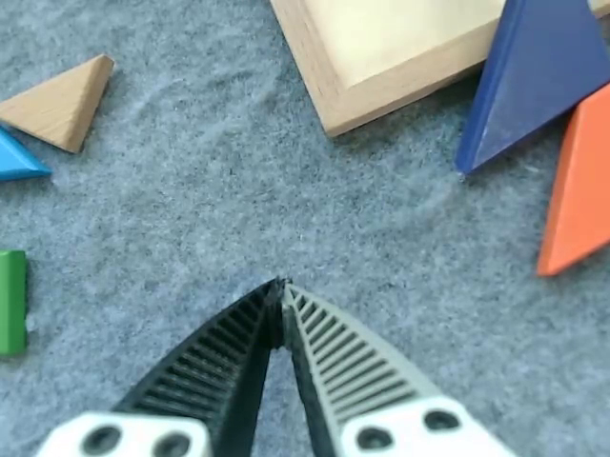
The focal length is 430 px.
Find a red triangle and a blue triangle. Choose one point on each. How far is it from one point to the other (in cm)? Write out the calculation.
Red triangle: pixel (577, 232), depth ≈ 11.1 cm
Blue triangle: pixel (547, 61), depth ≈ 11.2 cm
Difference across the image ≈ 4.5 cm
Depth difference = 11.2 - 11.1 = 0.1 cm
Straight-line distance = √(difference across the image² + depth difference²) = √(4.5² + 0.1²) = 4.5 cm
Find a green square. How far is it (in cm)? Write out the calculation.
Position in the image: (13, 333)
Edges: (13, 251), (13, 354)
Apparent size = 354 - 251 = 103 px
True size ≈ 3.4 cm
Distance from the camera = focal length · true size / apparent size = 430 · 3.4 / 103 = 14.2 cm
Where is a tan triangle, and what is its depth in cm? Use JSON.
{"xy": [53, 111], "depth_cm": 14.2}
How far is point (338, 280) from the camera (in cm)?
13.1
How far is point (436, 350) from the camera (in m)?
0.12
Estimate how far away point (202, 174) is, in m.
0.14
